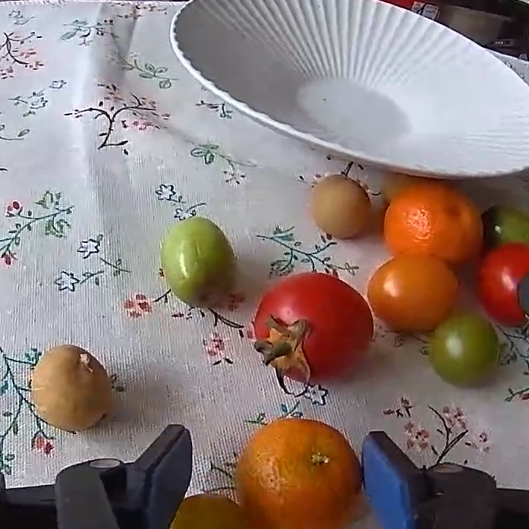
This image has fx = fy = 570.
Two claims: the orange located at (299, 471) is to the left of the green tomato located at (464, 347), or the orange located at (299, 471) is to the right of the green tomato located at (464, 347), from the camera's view. Which direction appears in the true claim: left or right?
Answer: left
If a gradient fades the image to black at its top edge, which of the orange located at (299, 471) or the green tomato located at (464, 347) would be dimmed more?
Answer: the green tomato
If this image were projected onto a thin screen and watched from behind the screen, would the green tomato located at (464, 347) appear to the right or left of the orange located at (299, 471)?
Answer: left
